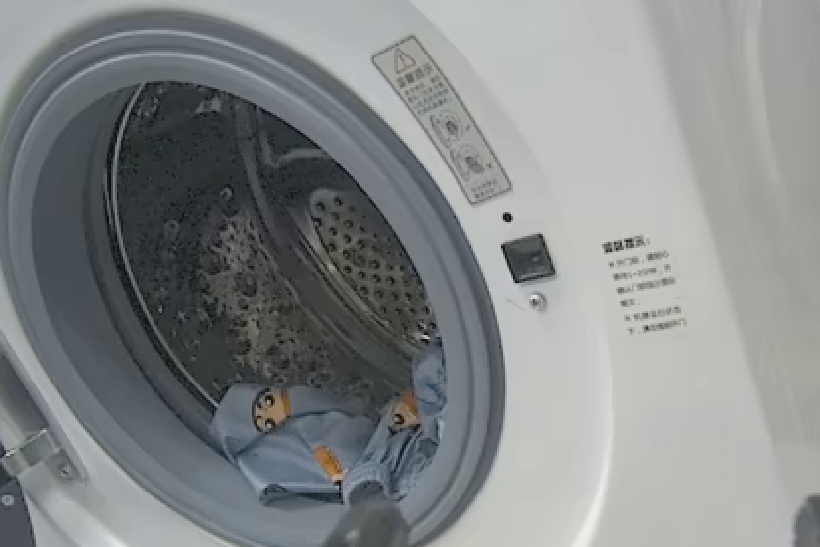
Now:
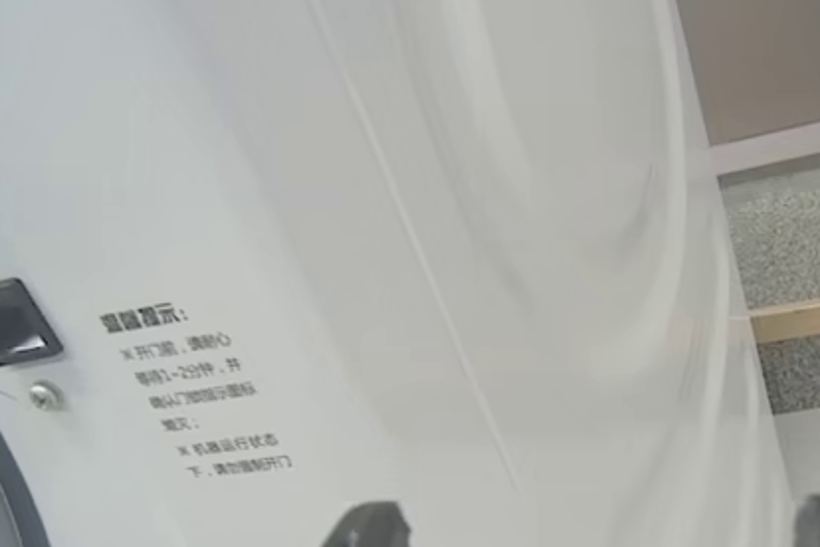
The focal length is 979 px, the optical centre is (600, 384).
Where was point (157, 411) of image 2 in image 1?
[619, 295]
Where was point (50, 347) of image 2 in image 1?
[548, 272]
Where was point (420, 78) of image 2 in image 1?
[744, 133]
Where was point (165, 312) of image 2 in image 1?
[638, 240]
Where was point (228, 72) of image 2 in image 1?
[686, 123]
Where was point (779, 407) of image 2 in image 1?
out of view
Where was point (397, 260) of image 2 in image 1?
[738, 225]
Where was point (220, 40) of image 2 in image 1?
[684, 109]
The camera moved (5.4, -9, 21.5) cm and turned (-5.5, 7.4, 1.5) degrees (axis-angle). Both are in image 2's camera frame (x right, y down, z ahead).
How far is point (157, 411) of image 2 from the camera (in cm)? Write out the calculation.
Same point in image 1: (619, 295)
Lens distortion: small
With the camera's turn undone = (619, 295) rotated by (5.5, -7.4, -1.5) degrees = (488, 199)
Disparity in x = 488 - 157 = 331 px
Pixels from centre = 488 - 600 = -112 px
Depth = (focal length × move right - pixels from centre × move ahead) / disparity = (979 × 5.4 - (-112) × 21.5) / 331 = (5286.6 - (-2408)) / 331 = 7694.6 / 331 = 23.2 cm
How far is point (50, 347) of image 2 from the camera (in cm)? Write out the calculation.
Same point in image 1: (548, 272)
Lens distortion: small
With the camera's turn undone = (548, 272) rotated by (5.5, -7.4, -1.5) degrees = (413, 176)
Disparity in x = 413 - 50 = 363 px
Pixels from centre = 413 - 600 = -187 px
Depth = (focal length × move right - pixels from centre × move ahead) / disparity = (979 × 5.4 - (-187) × 21.5) / 363 = (5286.6 - (-4020.5)) / 363 = 9307.1 / 363 = 25.6 cm
